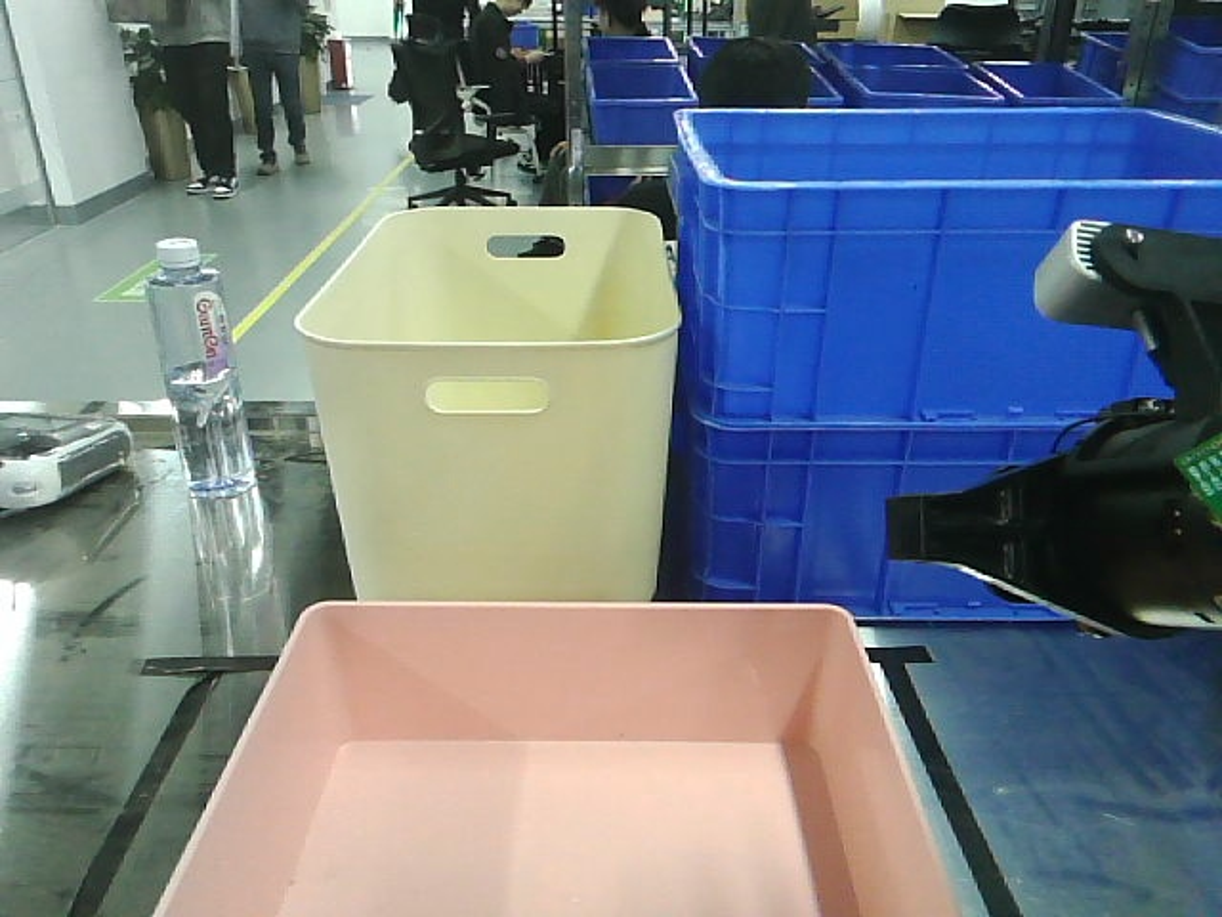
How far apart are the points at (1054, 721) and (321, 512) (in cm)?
60.9
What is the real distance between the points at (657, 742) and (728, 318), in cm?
27.2
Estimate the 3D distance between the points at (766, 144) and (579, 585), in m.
0.441
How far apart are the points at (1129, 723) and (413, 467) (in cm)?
49.4
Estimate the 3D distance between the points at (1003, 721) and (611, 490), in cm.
29.8
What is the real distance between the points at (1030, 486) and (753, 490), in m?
0.356
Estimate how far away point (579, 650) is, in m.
0.564
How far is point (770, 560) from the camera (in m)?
0.681
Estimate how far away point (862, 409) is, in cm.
62.7
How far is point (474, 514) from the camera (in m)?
0.635
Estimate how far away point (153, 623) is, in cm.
70.7
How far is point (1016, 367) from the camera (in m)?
0.621
